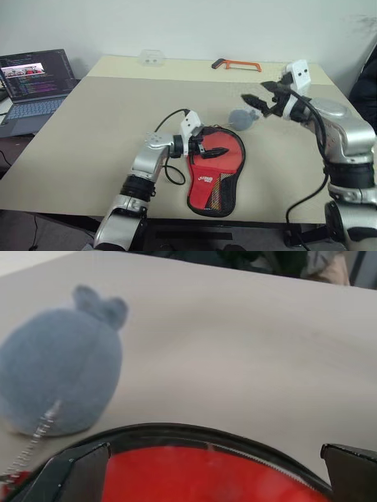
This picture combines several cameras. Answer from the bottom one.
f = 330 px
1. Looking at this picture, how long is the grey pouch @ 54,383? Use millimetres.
Roughly 102mm.
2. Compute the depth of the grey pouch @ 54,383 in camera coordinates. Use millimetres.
Roughly 199mm.
